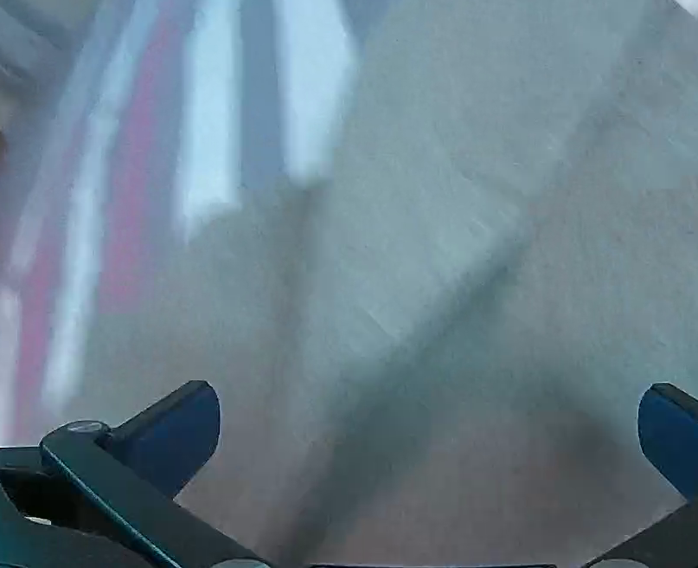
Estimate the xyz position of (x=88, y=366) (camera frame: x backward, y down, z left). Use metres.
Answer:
(-0.497, 0.070, 0.215)

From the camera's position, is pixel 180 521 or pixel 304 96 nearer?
pixel 180 521

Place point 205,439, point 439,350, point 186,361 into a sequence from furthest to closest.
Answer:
point 186,361, point 439,350, point 205,439

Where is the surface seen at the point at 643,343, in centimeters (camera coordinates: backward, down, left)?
(-20.0, 2.1, -9.8)

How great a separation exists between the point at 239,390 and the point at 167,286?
0.461ft

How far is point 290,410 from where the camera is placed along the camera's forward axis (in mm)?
301

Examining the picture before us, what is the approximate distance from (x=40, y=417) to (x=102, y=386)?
0.438ft

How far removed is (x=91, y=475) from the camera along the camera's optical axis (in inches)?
3.20

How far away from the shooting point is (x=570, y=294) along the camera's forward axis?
0.226 m

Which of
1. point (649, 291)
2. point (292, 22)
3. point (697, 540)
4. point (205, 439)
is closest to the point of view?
point (697, 540)

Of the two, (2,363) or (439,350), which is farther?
(2,363)

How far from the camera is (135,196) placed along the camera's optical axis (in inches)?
21.66

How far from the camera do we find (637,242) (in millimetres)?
215

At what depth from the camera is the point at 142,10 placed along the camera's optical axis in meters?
0.841

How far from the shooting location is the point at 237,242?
1.315 ft

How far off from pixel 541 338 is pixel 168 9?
702 millimetres

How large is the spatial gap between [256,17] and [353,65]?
0.187 m

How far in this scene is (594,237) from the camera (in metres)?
0.228

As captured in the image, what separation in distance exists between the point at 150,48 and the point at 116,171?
19.4cm

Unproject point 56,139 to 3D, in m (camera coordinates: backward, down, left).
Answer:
(-0.866, -0.203, 0.438)

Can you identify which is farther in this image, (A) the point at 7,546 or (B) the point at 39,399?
(B) the point at 39,399

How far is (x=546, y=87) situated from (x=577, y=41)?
2.9 centimetres

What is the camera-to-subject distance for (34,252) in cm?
72.8
